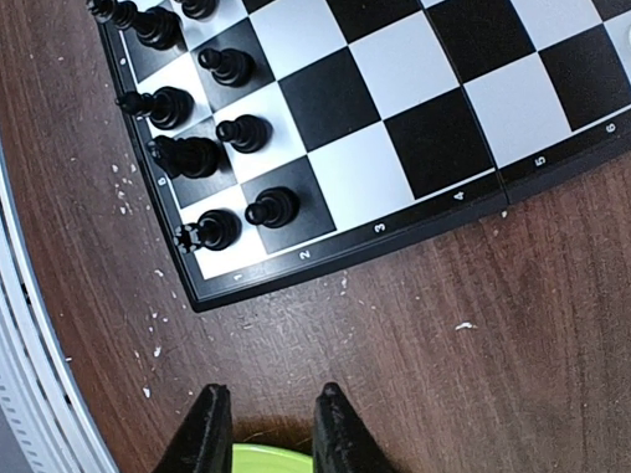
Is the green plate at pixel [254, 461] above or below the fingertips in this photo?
Below.
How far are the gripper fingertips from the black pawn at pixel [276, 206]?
80 mm.
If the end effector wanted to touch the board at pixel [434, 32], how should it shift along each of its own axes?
Right: 60 mm, up: 79 mm, forward: 87 mm.
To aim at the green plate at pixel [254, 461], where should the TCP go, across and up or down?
Left: 8 mm, down: 127 mm.
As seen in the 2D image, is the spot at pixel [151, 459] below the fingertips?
Yes.
